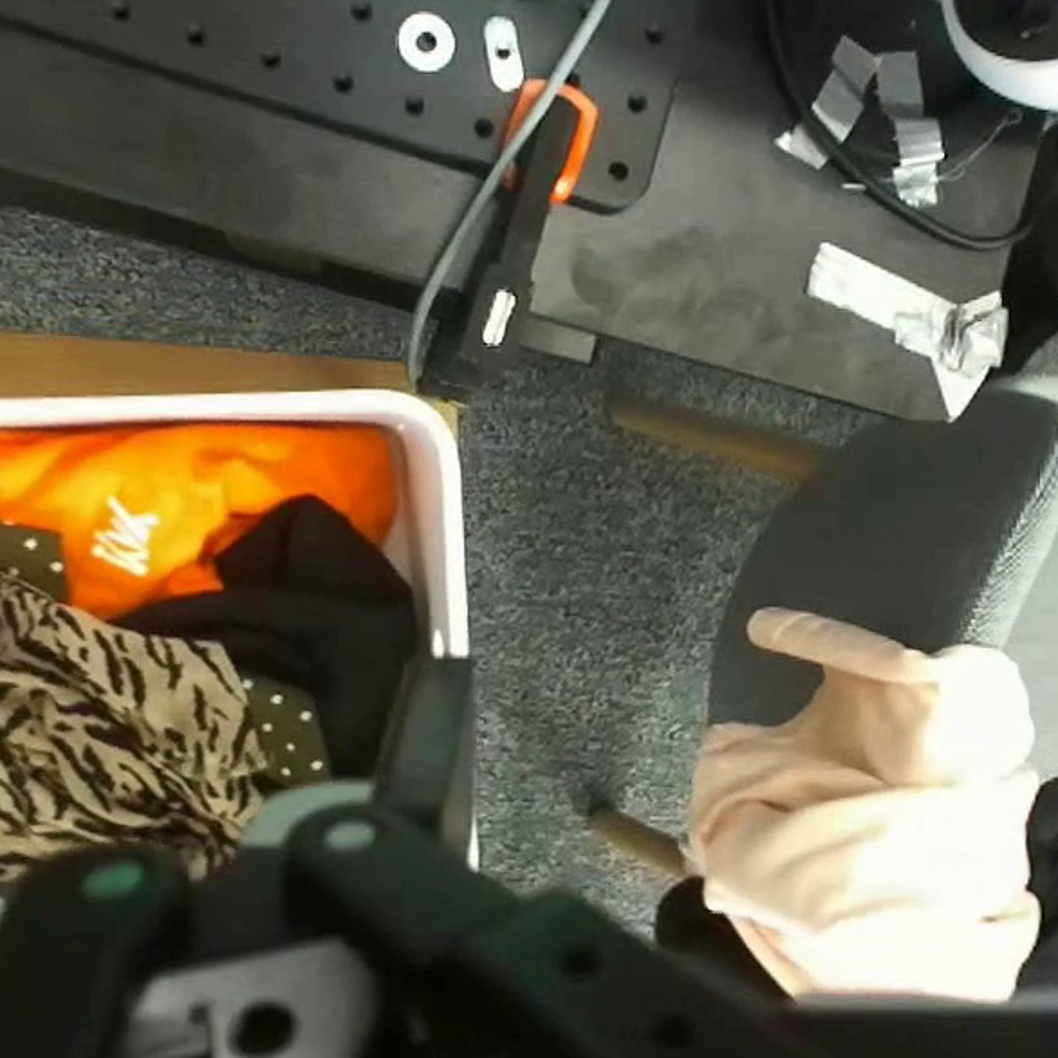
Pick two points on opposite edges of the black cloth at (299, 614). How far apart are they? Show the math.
Real span ≈ 7.2 cm
Edges: (258, 674), (356, 531)
Span in pixels = √((356 - 258)² + (674 - 531)²) = 173 px
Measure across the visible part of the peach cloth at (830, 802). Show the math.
Real span ≈ 14.5 cm
Edges: (692, 798), (1030, 809)
Span in pixels = √((1030 - 692)² + (809 - 798)²) = 338 px
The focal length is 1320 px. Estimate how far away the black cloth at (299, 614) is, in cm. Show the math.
Distance = focal length · real span / span in pixels = 1320 · 7.2 / 173 = 54.9 cm
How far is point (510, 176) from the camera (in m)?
0.460
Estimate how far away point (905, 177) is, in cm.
50.7
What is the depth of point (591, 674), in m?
1.335
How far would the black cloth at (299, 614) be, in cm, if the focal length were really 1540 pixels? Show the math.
Distance = focal length · real span / span in pixels = 1540 · 7.2 / 173 = 64.1 cm
